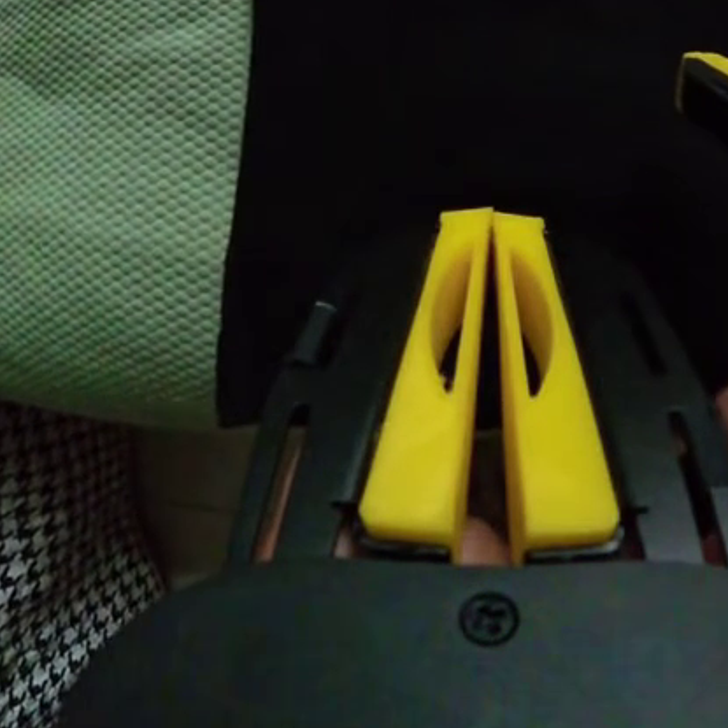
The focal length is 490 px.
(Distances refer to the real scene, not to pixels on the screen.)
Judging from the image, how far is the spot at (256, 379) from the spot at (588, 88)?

31.1 cm.

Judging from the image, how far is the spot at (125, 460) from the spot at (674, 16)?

114.5 cm.

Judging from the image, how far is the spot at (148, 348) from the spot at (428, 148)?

25.3 cm.

